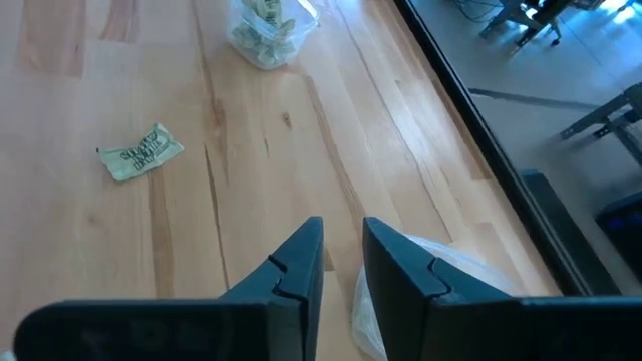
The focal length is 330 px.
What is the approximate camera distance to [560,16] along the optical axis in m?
4.166

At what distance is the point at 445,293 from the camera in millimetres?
61

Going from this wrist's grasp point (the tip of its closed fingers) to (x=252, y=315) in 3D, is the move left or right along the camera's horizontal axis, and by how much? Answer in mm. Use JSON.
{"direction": "left", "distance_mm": 17}

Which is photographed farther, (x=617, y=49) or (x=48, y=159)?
(x=617, y=49)

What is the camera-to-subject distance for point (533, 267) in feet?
1.194

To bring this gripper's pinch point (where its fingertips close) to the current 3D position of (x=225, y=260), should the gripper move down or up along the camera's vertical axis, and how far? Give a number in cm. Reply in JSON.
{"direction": "down", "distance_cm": 4.1}

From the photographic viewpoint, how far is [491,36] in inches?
119.79

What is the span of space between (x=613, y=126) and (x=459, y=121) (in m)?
2.912

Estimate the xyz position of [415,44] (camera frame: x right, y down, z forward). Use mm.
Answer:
(157, -216, 526)

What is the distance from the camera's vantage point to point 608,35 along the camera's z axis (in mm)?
4390

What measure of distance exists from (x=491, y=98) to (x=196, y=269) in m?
2.643

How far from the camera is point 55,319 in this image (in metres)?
0.033

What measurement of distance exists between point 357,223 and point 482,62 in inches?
113.32

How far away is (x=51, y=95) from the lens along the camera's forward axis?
0.246 m

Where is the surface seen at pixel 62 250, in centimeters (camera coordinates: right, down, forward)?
(-15.8, 4.5, 20.0)

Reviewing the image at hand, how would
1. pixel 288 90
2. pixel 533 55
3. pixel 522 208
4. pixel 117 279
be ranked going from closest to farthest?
pixel 117 279
pixel 288 90
pixel 522 208
pixel 533 55

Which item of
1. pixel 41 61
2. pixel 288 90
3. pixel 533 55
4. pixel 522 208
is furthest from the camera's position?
pixel 533 55

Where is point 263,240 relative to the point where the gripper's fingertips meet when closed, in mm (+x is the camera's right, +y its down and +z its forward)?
(-54, 30, 146)

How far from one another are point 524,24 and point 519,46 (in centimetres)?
25.4

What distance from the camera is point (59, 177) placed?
0.220 meters

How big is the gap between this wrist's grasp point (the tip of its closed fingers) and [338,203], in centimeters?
19.4

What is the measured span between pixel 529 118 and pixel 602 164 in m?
0.716

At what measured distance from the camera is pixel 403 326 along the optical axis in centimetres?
7.3

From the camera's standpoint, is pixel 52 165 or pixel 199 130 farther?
pixel 199 130

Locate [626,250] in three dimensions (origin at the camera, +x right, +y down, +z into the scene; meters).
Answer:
(1.884, 0.441, 1.979)

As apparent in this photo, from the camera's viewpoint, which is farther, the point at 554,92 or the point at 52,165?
the point at 554,92

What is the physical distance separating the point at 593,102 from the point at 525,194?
3759mm
